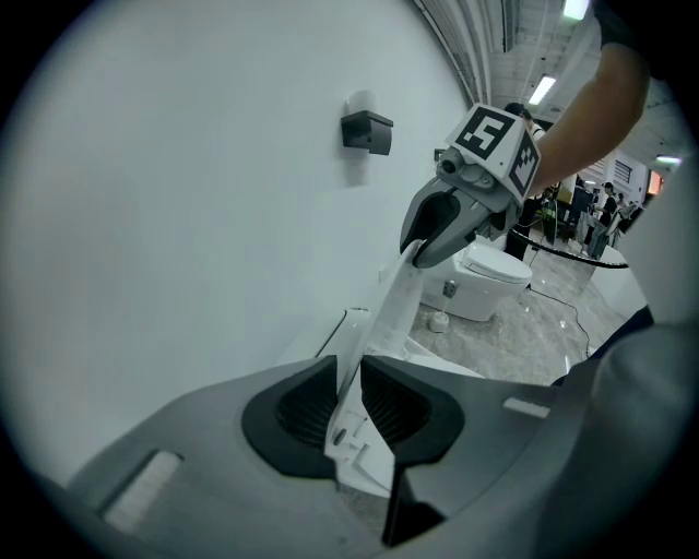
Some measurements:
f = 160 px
depth offset the spot at x=287, y=271 relative to the spot at x=331, y=330 ... 16.0 cm
more distant: the spot at x=471, y=166 or the spot at x=393, y=367 ... the spot at x=471, y=166
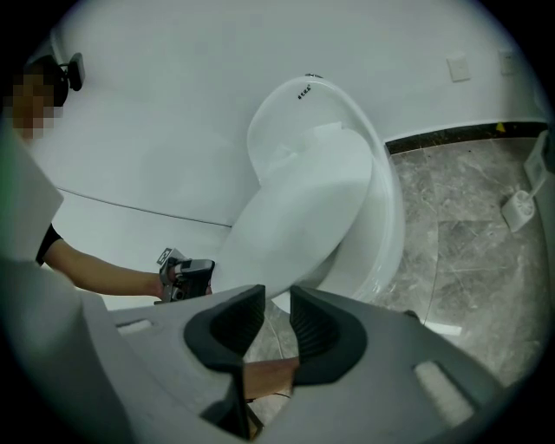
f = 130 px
depth offset the spot at x=380, y=125 relative to the spot at x=252, y=122 ... 6.7 cm
more distant: the spot at x=200, y=242 or the spot at x=318, y=114 ... the spot at x=200, y=242
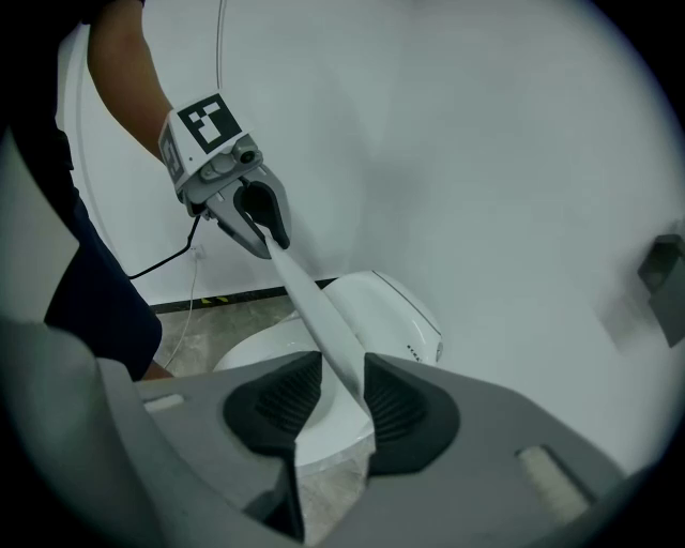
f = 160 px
depth offset the spot at x=337, y=182 relative to the spot at x=258, y=222 ... 55.4 cm
more distant: the spot at x=321, y=269 or the spot at x=460, y=160 ... the spot at x=321, y=269
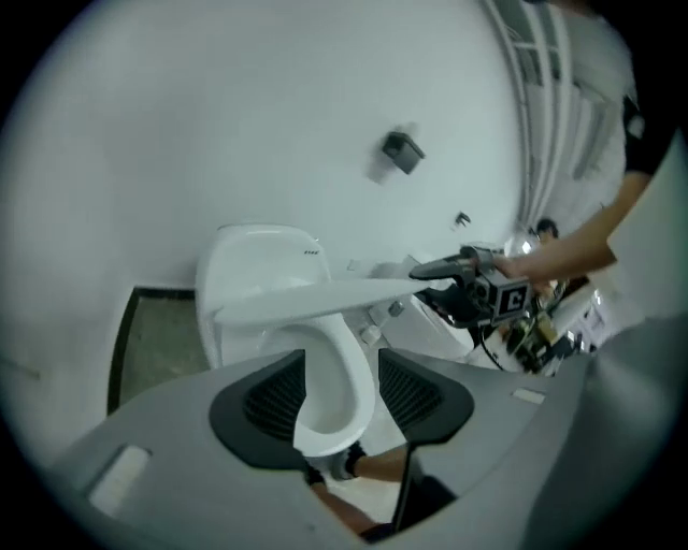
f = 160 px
depth offset the black fitting located at x=403, y=152 relative to the spot at x=244, y=246 ... 22.0 cm
more distant: the spot at x=359, y=388 or the spot at x=248, y=213 ... the spot at x=248, y=213
